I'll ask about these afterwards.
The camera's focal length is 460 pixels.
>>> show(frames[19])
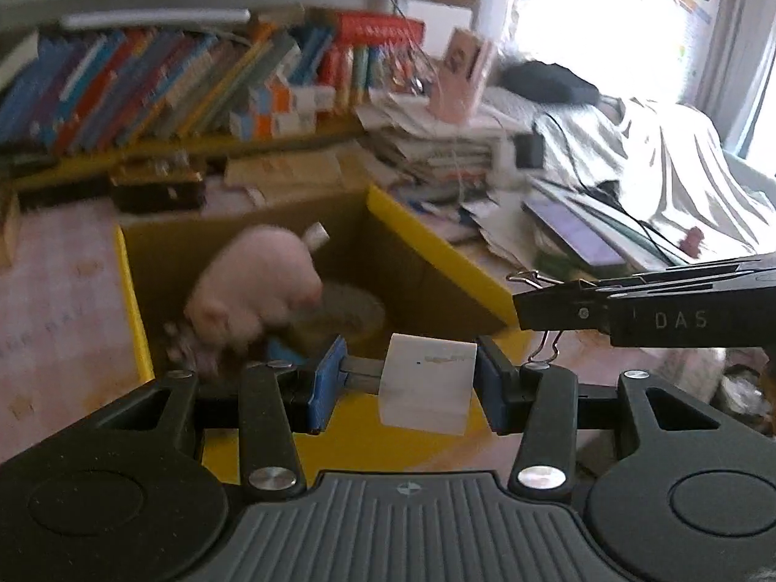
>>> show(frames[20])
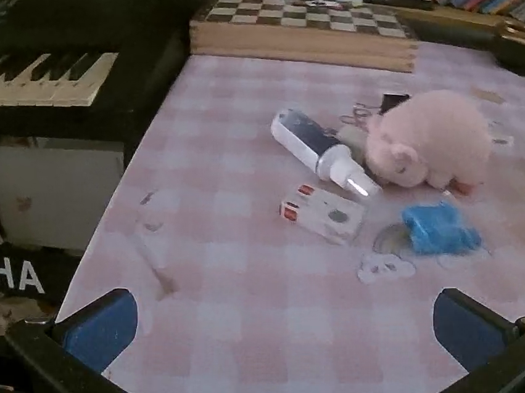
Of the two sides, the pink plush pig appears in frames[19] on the left.
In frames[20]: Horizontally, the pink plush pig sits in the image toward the right.
